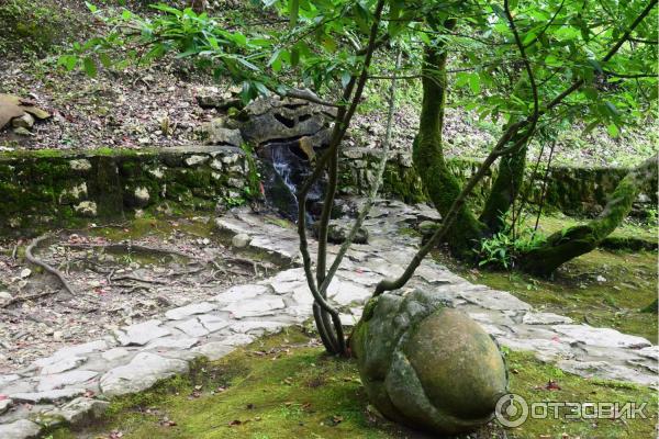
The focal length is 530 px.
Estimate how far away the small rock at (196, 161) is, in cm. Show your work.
Edges: (184, 161), (209, 157)
Real span: about 31.7 cm
Apparent span = sqrt((209 - 184)^2 + (161 - 157)^2) = 25 px
Distance = focal length * real span / apparent span = 530 * 31.7 / 25 = 672.0 cm
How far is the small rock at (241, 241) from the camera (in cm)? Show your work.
Edges: (231, 240), (250, 240)
Real span: about 22.8 cm
Apparent span = 250 - 231 = 19 px
Distance = focal length * real span / apparent span = 530 * 22.8 / 19 = 636.0 cm
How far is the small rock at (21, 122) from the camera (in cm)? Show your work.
Edges: (11, 121), (35, 121)
Real span: about 28.2 cm
Apparent span = 35 - 11 = 24 px
Distance = focal length * real span / apparent span = 530 * 28.2 / 24 = 622.8 cm
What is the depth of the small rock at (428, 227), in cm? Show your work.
Edges: (417, 227), (439, 227)
Real span: about 27.8 cm
Apparent span = 439 - 417 = 22 px
Distance = focal length * real span / apparent span = 530 * 27.8 / 22 = 669.7 cm
